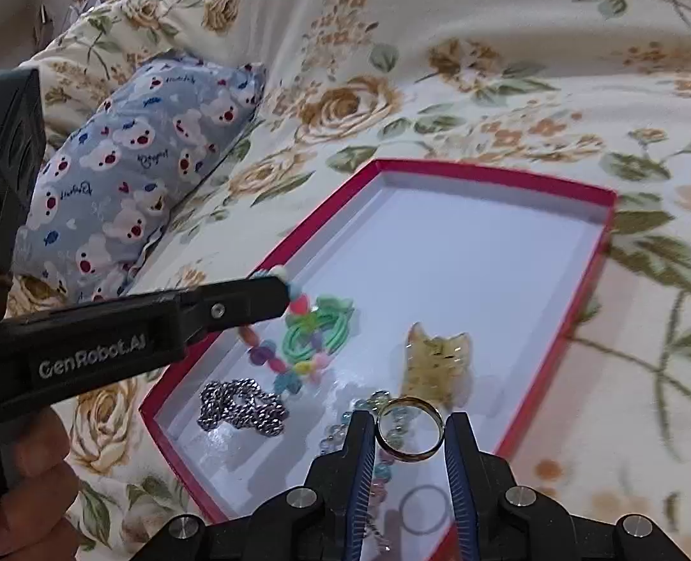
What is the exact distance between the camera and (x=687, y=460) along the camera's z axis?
4.15 inches

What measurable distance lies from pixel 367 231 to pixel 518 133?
203 millimetres

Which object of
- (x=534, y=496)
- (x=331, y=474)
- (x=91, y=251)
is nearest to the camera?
(x=534, y=496)

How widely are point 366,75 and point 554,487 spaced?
1.876 feet

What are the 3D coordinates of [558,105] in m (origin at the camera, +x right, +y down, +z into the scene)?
(0.227, -0.204, 0.362)

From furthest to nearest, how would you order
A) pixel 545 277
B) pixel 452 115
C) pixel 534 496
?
pixel 452 115, pixel 545 277, pixel 534 496

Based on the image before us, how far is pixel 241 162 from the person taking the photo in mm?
672

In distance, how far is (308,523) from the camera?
0.230ft

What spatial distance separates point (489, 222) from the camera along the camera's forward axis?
27.2cm

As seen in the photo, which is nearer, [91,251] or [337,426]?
[337,426]

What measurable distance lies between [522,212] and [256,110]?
0.61 meters

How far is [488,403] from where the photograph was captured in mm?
177

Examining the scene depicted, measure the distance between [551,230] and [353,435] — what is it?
0.21 metres

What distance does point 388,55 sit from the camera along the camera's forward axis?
1.665ft

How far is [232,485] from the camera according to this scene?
20.3 cm

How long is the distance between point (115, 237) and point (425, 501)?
59.5 cm

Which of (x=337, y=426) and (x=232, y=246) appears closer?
(x=337, y=426)

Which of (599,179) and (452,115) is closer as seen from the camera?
(599,179)

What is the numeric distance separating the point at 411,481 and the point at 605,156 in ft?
1.00

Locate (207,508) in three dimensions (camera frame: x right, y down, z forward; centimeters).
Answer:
(-7.7, 11.6, 17.2)

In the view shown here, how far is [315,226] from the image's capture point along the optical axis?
1.058 feet

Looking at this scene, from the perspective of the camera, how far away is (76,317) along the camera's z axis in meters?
0.08

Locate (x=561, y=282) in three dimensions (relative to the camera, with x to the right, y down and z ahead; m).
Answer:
(0.128, -0.001, 0.210)
